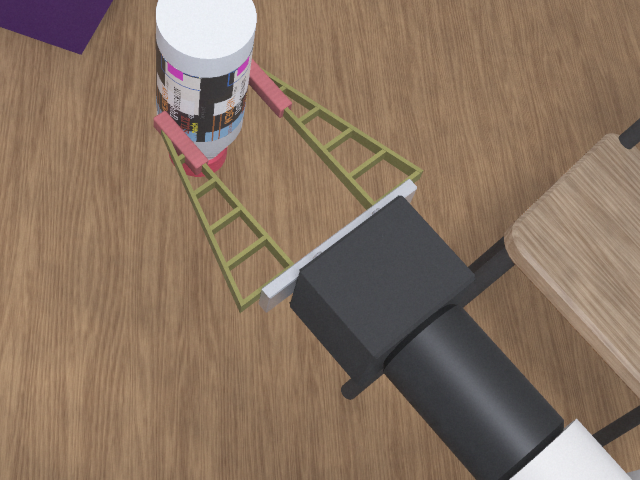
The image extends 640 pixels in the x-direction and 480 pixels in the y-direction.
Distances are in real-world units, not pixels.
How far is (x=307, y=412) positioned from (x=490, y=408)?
4.489ft

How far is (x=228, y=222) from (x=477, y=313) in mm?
1684

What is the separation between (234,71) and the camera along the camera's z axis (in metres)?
0.50

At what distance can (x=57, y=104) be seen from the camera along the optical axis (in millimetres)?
1910

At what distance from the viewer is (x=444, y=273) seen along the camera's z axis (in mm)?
503

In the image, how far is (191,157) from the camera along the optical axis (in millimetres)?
529

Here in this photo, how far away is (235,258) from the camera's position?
513 millimetres

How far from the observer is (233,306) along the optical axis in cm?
187.2

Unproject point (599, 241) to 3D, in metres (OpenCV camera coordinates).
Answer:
(0.400, 0.002, 1.678)

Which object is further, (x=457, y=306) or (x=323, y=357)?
(x=323, y=357)

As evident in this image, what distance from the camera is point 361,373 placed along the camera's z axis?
510mm

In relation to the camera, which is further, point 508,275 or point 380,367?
point 508,275

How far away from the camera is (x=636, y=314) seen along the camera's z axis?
1.63 m

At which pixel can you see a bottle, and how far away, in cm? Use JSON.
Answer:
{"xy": [205, 70], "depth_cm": 49.2}

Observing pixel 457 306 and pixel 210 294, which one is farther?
pixel 210 294

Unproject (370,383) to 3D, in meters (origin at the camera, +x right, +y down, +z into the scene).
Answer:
(0.080, 0.227, 1.854)

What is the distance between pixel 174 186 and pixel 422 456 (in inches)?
23.70

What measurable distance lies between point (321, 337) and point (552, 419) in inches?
4.23
